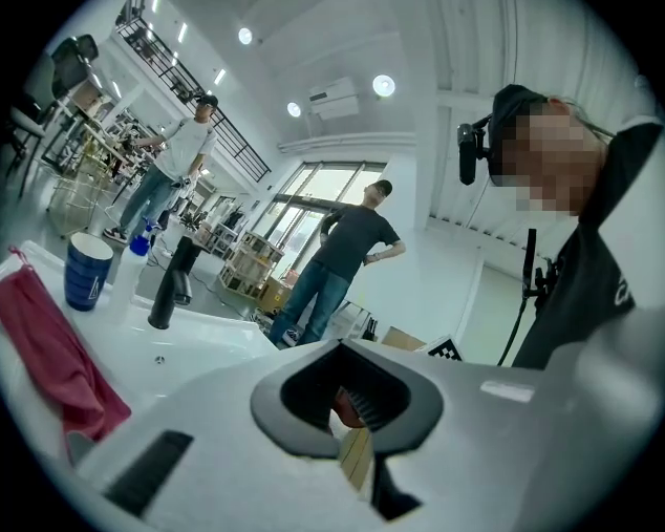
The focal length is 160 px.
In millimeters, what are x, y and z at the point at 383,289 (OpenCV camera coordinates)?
(787, 360, 2375)

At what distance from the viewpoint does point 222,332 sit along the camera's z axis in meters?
0.34

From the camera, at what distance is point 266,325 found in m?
1.54

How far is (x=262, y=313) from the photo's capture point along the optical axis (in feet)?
5.68

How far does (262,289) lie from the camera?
2341 mm

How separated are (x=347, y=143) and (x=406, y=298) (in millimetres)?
4527

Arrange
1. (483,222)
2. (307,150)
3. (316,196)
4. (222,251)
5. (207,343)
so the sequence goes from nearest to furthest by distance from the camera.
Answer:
(207,343), (483,222), (222,251), (316,196), (307,150)

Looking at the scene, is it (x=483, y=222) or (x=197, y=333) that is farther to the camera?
(x=483, y=222)

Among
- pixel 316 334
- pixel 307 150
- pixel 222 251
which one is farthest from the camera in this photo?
pixel 307 150

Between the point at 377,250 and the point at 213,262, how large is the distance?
314.9cm

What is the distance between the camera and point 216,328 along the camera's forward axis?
0.33 meters

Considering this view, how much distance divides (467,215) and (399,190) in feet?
4.91

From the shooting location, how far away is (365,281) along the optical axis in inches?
99.51

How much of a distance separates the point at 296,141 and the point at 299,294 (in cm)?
653.1

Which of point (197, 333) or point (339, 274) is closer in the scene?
point (197, 333)

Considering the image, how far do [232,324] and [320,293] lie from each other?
0.76 m

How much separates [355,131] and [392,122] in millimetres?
1294

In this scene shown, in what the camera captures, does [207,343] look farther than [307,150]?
No

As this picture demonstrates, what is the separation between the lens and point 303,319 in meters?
2.44

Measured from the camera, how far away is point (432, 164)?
1.35 metres

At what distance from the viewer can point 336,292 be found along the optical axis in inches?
43.50

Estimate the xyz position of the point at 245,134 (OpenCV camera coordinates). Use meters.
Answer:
(-3.093, -4.604, 4.223)

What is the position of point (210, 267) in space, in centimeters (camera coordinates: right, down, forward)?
(-212.8, 2.7, 238.7)
